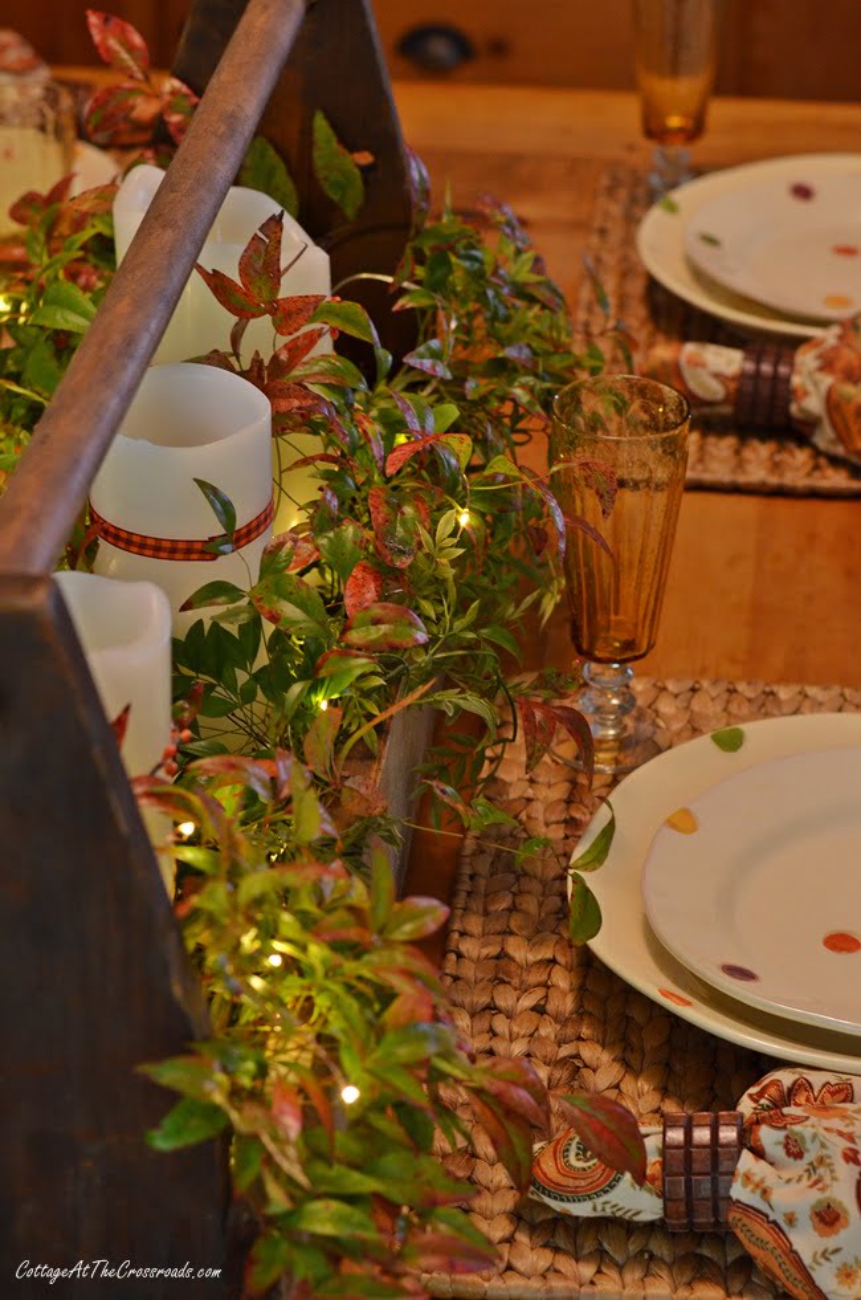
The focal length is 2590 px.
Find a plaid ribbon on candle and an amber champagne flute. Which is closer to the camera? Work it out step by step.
Plaid ribbon on candle: pixel (178, 542), depth ≈ 109.4 cm
Amber champagne flute: pixel (633, 530), depth ≈ 125.2 cm
Comparison: 109.4 < 125.2
Closer: plaid ribbon on candle
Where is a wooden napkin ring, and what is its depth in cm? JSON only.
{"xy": [700, 1169], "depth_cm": 103.7}
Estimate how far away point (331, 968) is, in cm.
96.1
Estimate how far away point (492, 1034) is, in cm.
114.6
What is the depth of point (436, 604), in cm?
120.0
